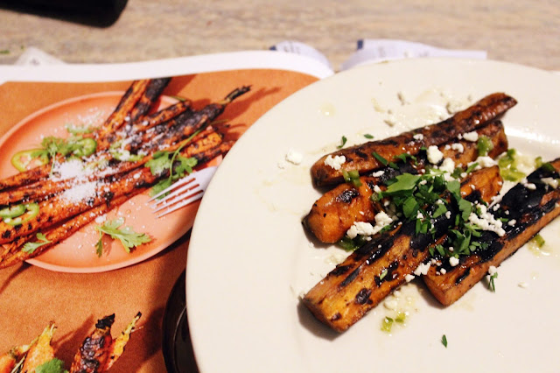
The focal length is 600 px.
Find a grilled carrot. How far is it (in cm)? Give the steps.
Position in the image: (409, 142)
Edge pixels: (313, 177), (514, 102)
Apparent span = √((514 - 313)² + (177 - 102)²) = 215 px
Physical span ≈ 11.5 cm
Distance = focal length · physical span / apparent span = 600 · 11.5 / 215 = 32.1 cm
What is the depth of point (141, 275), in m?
0.318
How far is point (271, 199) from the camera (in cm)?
30.6
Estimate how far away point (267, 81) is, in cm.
39.9
